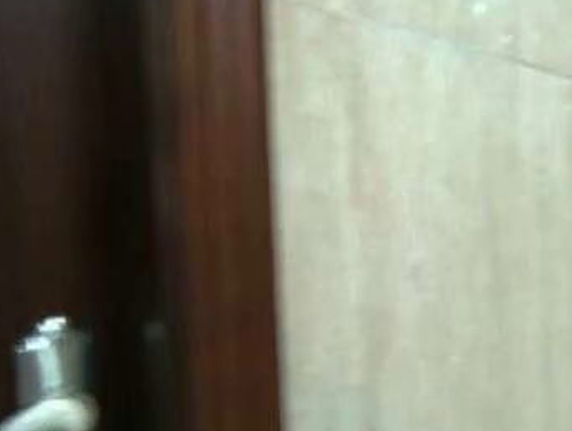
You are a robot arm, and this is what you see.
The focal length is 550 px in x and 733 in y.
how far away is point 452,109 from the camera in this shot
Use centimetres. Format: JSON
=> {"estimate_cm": 55.5}
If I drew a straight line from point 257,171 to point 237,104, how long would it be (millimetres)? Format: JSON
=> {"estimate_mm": 42}
